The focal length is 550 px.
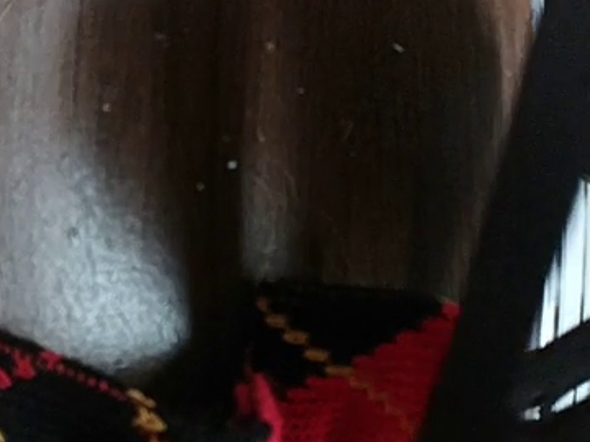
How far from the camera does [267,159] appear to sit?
8.6 cm

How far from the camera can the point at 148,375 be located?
71mm

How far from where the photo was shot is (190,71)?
0.250 ft

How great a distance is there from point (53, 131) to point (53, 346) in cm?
2.6

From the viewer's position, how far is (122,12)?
0.225 feet

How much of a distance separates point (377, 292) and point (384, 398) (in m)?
0.016

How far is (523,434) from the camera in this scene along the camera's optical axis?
0.058 m

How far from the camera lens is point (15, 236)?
5.9cm

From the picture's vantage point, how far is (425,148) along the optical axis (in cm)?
11.6

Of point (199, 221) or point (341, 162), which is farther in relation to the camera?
point (341, 162)

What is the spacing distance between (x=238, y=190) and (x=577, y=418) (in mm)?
56

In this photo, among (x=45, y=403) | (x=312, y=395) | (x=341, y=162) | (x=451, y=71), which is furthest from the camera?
(x=451, y=71)

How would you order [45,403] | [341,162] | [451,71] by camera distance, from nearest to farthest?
[45,403]
[341,162]
[451,71]

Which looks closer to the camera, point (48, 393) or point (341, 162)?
point (48, 393)

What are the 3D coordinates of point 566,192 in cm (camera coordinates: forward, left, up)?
(5.4, -2.8, 0.4)

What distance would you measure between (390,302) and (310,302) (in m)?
0.012

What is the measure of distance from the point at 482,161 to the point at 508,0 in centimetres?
5.4

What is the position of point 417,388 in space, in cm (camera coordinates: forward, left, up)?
(6.7, -1.6, -2.2)

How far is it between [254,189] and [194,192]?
1.1 cm

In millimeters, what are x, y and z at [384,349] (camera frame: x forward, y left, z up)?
(71, -12, -17)

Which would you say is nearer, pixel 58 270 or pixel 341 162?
pixel 58 270

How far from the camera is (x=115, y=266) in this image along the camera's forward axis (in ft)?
0.225

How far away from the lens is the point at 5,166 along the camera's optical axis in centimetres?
5.9
